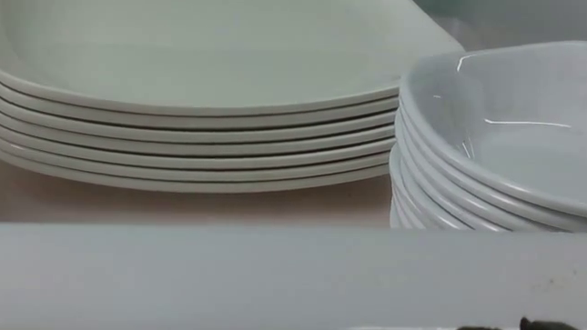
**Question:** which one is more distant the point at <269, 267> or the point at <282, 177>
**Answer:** It's the point at <282, 177>.

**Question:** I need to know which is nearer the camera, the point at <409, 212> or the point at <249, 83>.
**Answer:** The point at <409, 212> is the nearer one.

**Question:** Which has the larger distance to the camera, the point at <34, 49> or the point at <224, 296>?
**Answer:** The more distant is the point at <34, 49>.

